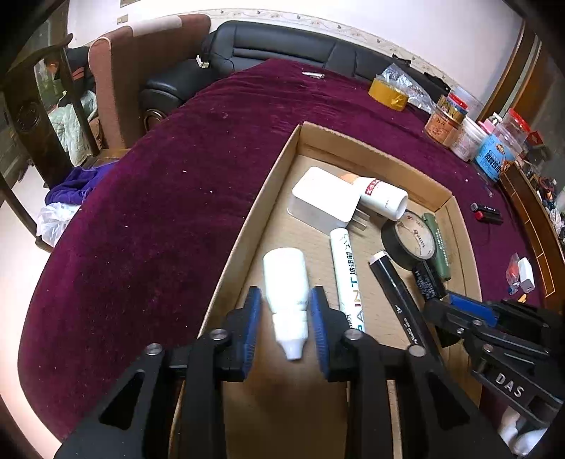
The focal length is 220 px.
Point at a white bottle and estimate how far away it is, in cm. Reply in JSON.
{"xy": [286, 282], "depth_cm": 11.6}
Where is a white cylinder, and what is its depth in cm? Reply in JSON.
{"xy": [383, 198], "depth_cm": 15.8}
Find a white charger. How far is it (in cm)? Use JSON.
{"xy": [325, 201], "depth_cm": 15.9}
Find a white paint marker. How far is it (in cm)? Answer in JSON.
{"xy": [348, 272], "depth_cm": 14.0}
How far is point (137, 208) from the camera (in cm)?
14.7
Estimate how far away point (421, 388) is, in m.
0.046
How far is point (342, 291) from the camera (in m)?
0.135
